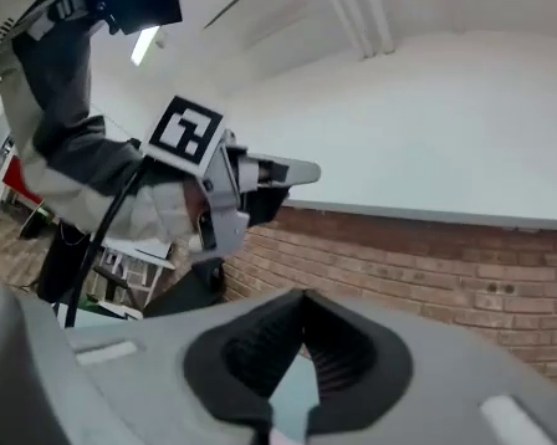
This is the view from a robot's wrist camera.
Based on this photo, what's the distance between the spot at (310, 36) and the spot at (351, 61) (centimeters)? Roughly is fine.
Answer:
38 cm
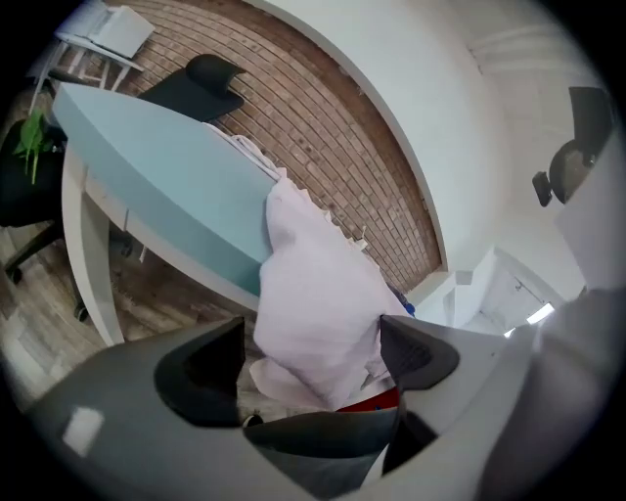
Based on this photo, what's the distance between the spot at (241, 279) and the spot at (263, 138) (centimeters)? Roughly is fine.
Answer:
84 cm
